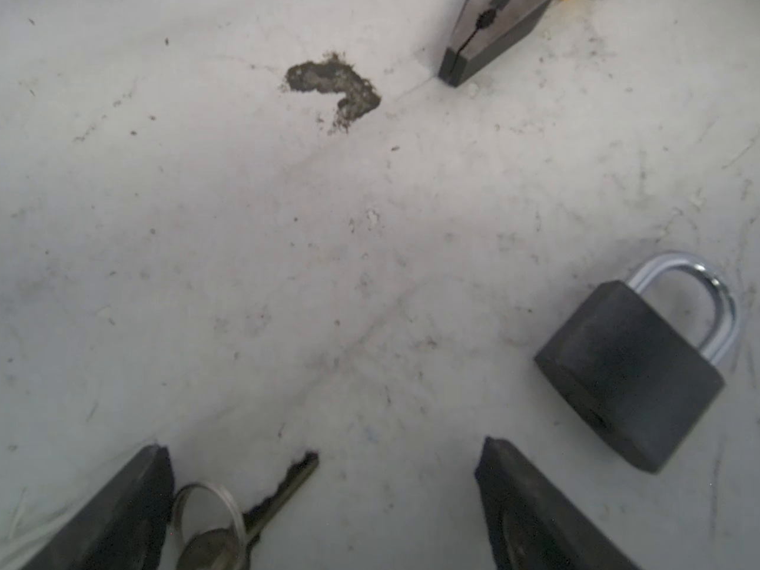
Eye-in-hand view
Which way in the image should the ringed key near [214, 565] be dragged so it ends up nearer the black padlock, right or left?
Answer:
Right
Which side of the frame, right or left, is free of the black padlock?
Answer:
Left
Counting pixel rows from the top of the image, which of the black padlock or the ringed key near [214, 565] has the lower row index?
Answer:
The black padlock
To push the ringed key near [214, 565] off the farther of the photo's left and right edges, which side of it do I poke, left or right?
Answer:
Left
